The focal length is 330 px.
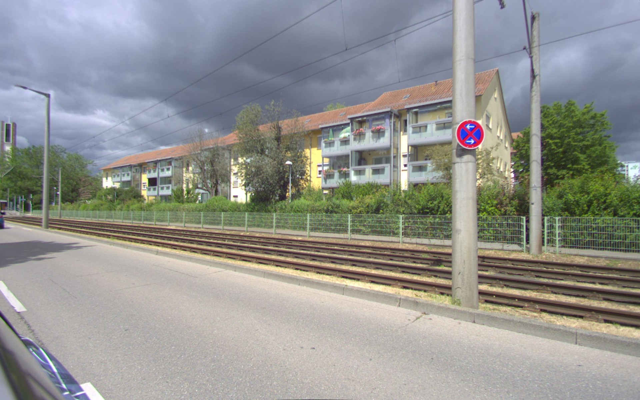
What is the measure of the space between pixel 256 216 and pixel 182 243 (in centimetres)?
760

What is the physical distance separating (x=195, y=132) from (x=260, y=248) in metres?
20.3

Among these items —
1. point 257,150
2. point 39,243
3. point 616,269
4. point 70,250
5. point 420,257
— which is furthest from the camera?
point 257,150

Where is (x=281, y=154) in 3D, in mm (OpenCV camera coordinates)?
(-2088, -2678, 20789)

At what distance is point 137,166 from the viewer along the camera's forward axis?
55.5m

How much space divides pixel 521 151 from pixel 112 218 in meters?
46.5

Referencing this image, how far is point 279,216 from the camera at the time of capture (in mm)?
21010

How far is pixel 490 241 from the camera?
11.0 m

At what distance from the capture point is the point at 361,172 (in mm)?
25096

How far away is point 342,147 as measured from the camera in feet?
90.8

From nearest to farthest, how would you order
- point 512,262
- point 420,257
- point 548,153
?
point 512,262 < point 420,257 < point 548,153

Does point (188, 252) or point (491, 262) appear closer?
point (491, 262)

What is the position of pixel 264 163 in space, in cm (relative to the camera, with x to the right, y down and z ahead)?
(-324, -220, 2140)

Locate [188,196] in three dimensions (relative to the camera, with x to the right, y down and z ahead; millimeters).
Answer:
(-13224, -236, 34797)

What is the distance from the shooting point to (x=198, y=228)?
2334 cm

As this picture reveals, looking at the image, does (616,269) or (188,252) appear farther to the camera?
(188,252)

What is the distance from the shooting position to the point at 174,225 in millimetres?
25681

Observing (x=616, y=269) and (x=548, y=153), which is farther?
(x=548, y=153)

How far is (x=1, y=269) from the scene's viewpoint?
27.3 ft

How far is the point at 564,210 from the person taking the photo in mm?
11311

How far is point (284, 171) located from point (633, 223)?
54.0 feet

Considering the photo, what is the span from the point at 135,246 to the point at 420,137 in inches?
707

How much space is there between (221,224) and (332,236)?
1239cm
